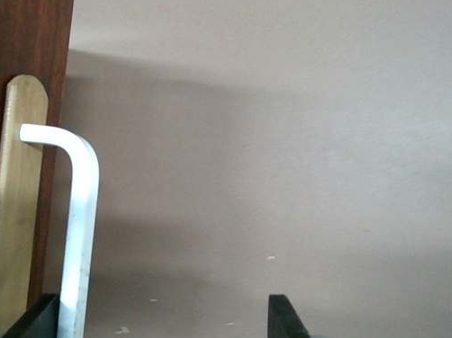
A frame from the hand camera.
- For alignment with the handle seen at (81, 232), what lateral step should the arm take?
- left 3.3 cm
